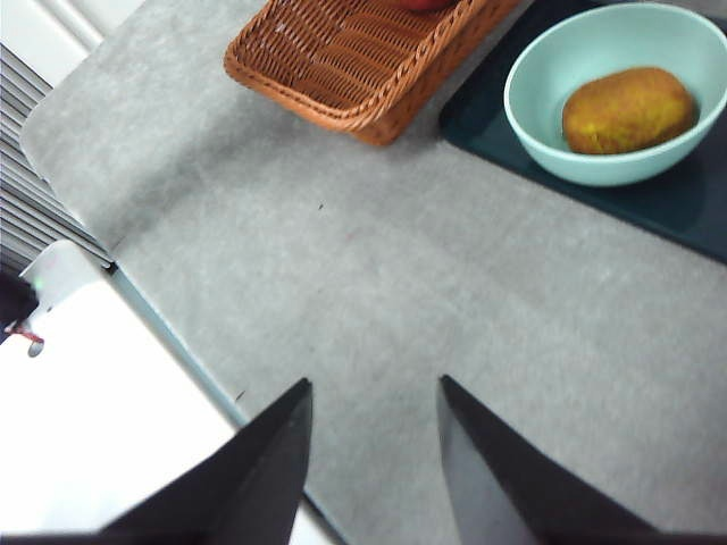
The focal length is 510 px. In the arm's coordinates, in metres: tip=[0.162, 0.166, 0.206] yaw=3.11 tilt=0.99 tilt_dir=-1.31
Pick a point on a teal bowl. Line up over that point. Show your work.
Teal bowl: pixel (599, 42)
Where the gripper would land: (511, 503)
Error right in the image ≈ 0.100 m
Error up in the image ≈ 0.266 m
Image right, in the arm's axes = (cos(yaw), sin(yaw)) = (cos(3.11), sin(3.11)) = (-1.000, 0.032)
Image up, in the arm's axes = (-sin(yaw), cos(yaw)) = (-0.032, -1.000)
Move = error right × image right + error up × image up = 0.100 × (-1.000, 0.032) + 0.266 × (-0.032, -1.000) = (-0.109, -0.263) m
New position = tip + move = (0.162, 0.166) + (-0.109, -0.263) = (0.053, -0.097) m
Distance to move = √((-0.109)² + (-0.263)²) = 0.285 m
Already lined up (within 0.02 m)? 0.285 ≥ 0.02, so no
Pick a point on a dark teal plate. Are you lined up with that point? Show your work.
Dark teal plate: pixel (679, 204)
Where the gripper would land: (511, 503)
Error right in the image ≈ 0.119 m
Error up in the image ≈ 0.156 m
Image right, in the arm's axes = (cos(yaw), sin(yaw)) = (cos(3.11), sin(3.11)) = (-1.000, 0.032)
Image up, in the arm's axes = (-sin(yaw), cos(yaw)) = (-0.032, -1.000)
Move = error right × image right + error up × image up = 0.119 × (-1.000, 0.032) + 0.156 × (-0.032, -1.000) = (-0.124, -0.152) m
New position = tip + move = (0.162, 0.166) + (-0.124, -0.152) = (0.038, 0.014) m
Distance to move = √((-0.124)² + (-0.152)²) = 0.196 m
Lined up (within 0.02 m)? 0.196 ≥ 0.02, so no
